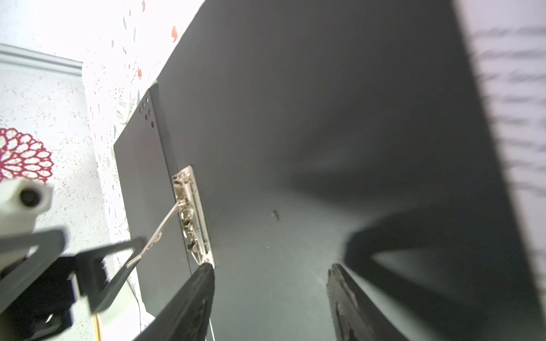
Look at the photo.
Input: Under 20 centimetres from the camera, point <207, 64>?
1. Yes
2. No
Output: 1
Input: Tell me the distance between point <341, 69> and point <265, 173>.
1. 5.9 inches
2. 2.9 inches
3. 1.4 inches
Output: 2
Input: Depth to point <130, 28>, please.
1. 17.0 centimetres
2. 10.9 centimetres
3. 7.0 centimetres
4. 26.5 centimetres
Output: 4
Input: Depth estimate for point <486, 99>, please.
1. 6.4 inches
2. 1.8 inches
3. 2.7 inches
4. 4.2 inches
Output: 3
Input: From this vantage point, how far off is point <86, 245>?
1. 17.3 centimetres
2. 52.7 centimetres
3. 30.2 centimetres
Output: 2
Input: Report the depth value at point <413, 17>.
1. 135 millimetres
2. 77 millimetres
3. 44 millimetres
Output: 2
